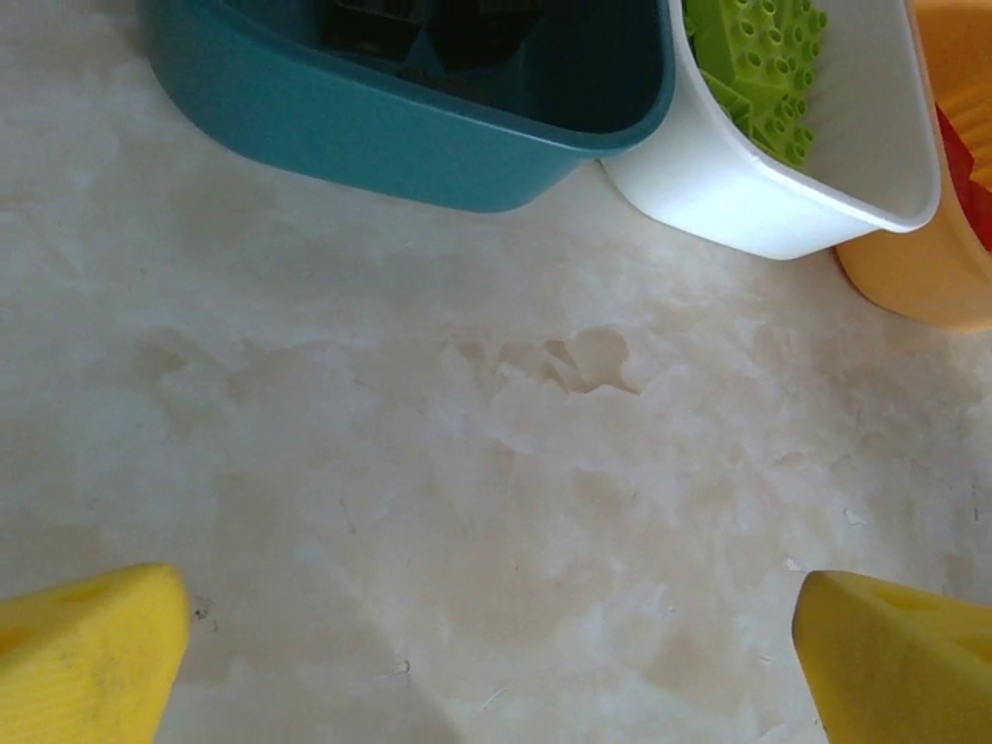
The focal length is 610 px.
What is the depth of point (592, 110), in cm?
21.9
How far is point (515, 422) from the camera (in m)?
0.214
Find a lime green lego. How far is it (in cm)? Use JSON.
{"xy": [755, 47], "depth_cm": 26.9}
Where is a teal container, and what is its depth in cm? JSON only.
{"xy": [586, 86], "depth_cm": 22.5}
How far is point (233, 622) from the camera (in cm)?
15.8
